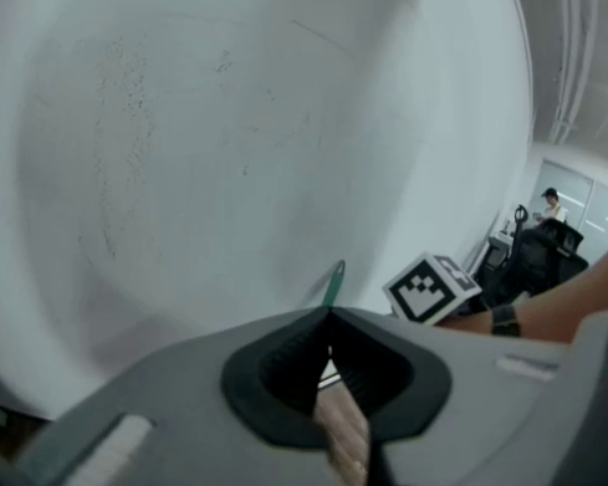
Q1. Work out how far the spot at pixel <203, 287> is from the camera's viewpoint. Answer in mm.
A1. 238

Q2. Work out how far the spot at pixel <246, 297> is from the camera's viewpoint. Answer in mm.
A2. 283

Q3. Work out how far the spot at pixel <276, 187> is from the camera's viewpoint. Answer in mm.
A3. 210

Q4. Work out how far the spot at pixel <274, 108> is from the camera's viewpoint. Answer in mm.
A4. 159

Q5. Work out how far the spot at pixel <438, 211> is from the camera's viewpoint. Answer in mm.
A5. 459

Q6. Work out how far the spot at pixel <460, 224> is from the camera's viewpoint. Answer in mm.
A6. 665

